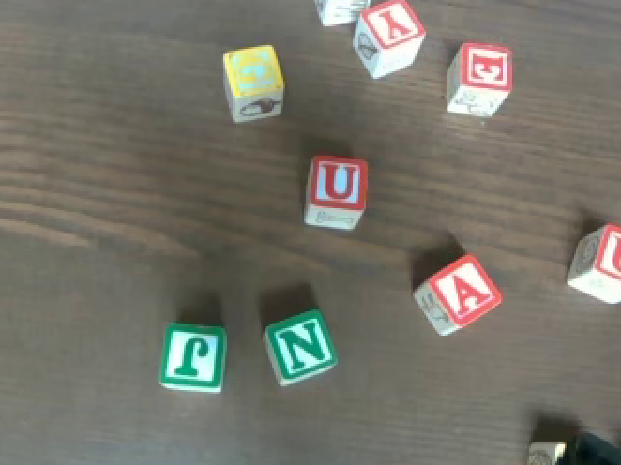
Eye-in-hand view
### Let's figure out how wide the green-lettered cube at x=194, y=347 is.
~3.1 cm

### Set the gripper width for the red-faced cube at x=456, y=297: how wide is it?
~3.7 cm

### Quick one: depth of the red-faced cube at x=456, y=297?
~31.5 cm

